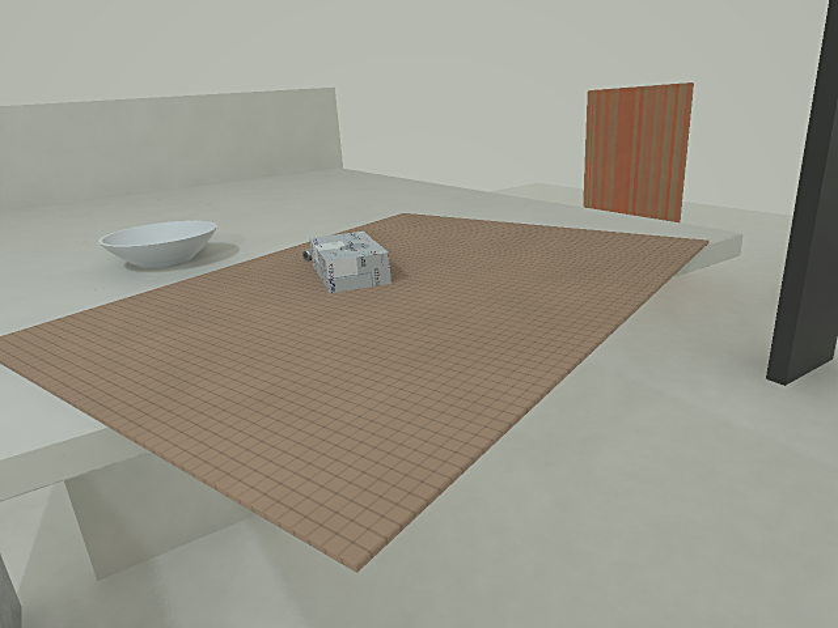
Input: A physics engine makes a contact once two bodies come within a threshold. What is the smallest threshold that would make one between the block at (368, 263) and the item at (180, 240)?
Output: 5 inches
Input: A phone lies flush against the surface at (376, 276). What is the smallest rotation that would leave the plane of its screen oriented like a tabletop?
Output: 90 degrees
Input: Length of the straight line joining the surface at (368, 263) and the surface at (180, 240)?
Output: 9 inches
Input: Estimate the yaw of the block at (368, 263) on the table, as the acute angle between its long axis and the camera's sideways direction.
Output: 72 degrees
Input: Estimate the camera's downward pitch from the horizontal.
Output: 21 degrees
